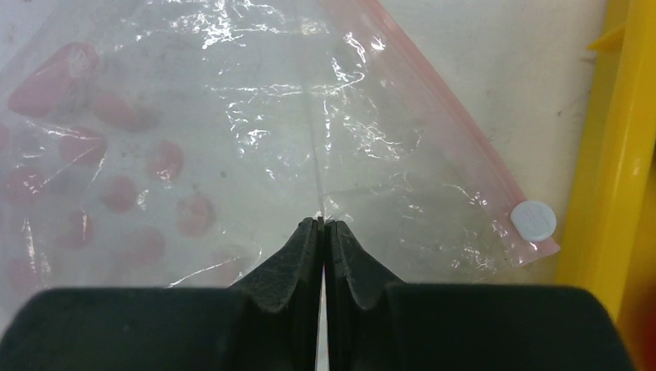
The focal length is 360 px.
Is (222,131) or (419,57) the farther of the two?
(222,131)

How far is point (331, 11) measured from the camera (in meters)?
0.21

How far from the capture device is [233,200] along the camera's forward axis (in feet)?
0.72

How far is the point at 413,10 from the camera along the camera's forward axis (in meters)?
0.20

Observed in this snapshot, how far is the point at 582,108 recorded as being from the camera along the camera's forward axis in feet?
0.61

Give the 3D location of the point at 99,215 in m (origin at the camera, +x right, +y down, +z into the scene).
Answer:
(-0.150, 0.020, 0.238)

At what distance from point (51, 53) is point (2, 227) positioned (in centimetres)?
12.6

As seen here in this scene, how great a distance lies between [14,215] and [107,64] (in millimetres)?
124

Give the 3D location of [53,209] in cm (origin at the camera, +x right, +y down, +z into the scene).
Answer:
(-18.5, 1.6, 24.4)

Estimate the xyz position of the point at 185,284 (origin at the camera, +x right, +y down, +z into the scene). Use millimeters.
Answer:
(-89, 62, 227)

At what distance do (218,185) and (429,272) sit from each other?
13.3cm

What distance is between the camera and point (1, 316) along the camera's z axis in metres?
0.26

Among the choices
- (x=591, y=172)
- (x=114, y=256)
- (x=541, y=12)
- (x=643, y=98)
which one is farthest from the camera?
(x=114, y=256)

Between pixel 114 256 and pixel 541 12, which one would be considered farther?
pixel 114 256

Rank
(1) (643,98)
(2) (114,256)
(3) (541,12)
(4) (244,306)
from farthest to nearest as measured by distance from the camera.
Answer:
(2) (114,256) → (3) (541,12) → (1) (643,98) → (4) (244,306)

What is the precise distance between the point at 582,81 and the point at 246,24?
188 millimetres

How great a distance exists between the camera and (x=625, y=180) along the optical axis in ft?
0.42

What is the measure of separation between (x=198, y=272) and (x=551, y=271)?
199 millimetres

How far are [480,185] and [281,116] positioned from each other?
118mm

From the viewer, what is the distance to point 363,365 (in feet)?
0.19

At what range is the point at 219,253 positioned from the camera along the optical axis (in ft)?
0.73

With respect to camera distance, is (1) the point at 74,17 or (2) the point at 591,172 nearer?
(2) the point at 591,172

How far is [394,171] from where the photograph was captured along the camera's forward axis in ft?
0.65
